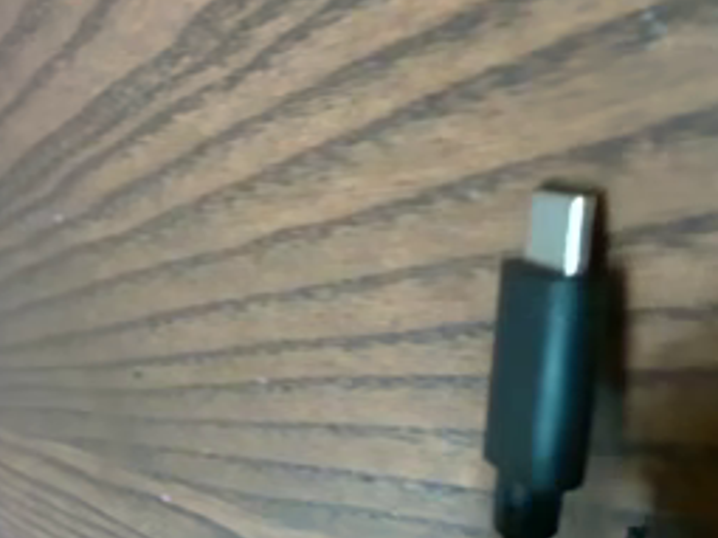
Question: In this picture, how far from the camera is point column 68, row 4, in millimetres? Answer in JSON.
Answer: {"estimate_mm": 149}

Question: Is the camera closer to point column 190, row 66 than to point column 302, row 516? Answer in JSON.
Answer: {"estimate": true}

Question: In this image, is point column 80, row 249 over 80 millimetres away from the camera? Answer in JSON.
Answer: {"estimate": true}

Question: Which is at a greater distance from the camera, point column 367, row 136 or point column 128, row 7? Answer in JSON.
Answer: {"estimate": "point column 128, row 7"}

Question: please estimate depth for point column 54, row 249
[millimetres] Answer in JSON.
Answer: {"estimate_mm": 189}

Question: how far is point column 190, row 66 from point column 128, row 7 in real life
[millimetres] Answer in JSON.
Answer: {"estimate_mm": 15}

